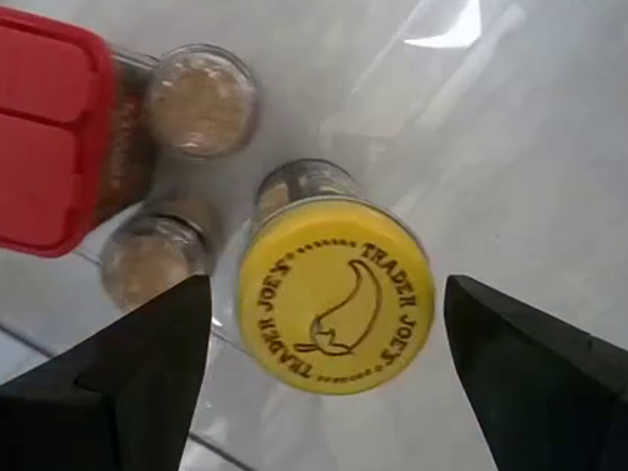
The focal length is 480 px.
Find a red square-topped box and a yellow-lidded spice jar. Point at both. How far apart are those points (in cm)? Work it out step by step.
Red square-topped box: pixel (12, 122), depth ≈ 12.8 cm
Yellow-lidded spice jar: pixel (329, 301), depth ≈ 11.2 cm
Difference across the image ≈ 9.5 cm
Depth difference = 12.8 - 11.2 = 1.6 cm
Total distance = √(difference across the image² + depth difference²) = √(9.5² + 1.6²) = 9.6 cm
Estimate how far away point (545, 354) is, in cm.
7.0
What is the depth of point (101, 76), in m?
0.127
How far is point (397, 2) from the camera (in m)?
0.200
